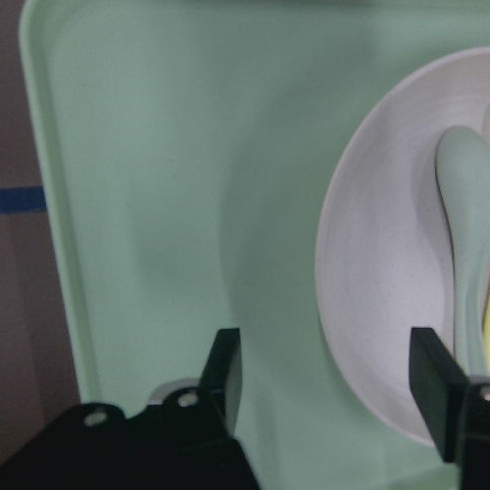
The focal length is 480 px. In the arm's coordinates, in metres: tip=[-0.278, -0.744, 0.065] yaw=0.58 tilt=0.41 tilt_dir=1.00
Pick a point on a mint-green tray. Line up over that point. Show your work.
Mint-green tray: pixel (196, 123)
Going straight down, the gripper lands at: (280, 329)
Offset right in the image ~ -0.035 m
Offset up in the image ~ 0.085 m
Image right, in the arm's axes = (cos(yaw), sin(yaw)) = (cos(0.58), sin(0.58)) = (0.836, 0.548)
Image up, in the arm's axes = (-sin(yaw), cos(yaw)) = (-0.548, 0.836)
Move = offset right * image right + offset up * image up = -0.035 * (0.836, 0.548) + 0.085 * (-0.548, 0.836) = (-0.076, 0.052) m
Target = tip + move = (-0.278, -0.744) + (-0.076, 0.052) = (-0.354, -0.692) m
Distance to move = sqrt((-0.076)**2 + 0.052**2) = 0.092 m
Lined up already (within 0.02 m)? 0.092 >= 0.02, so no
